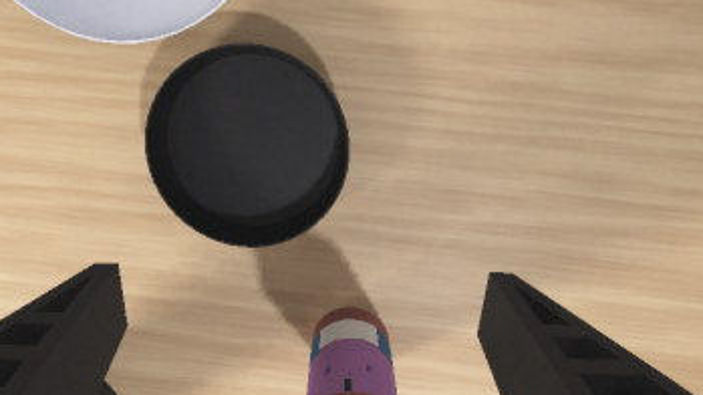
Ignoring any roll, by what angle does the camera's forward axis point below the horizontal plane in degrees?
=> 73
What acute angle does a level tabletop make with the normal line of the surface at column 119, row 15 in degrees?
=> 66
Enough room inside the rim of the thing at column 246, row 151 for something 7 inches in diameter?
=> no
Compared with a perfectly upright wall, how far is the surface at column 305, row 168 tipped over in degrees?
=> 90
